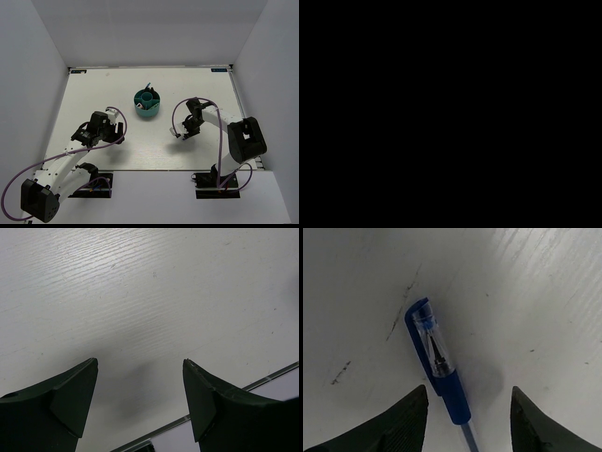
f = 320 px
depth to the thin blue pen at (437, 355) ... 144 mm
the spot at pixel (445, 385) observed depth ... 149 mm
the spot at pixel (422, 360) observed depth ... 146 mm
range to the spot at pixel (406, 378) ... 155 mm
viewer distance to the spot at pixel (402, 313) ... 139 mm
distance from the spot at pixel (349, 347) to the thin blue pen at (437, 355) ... 39 mm
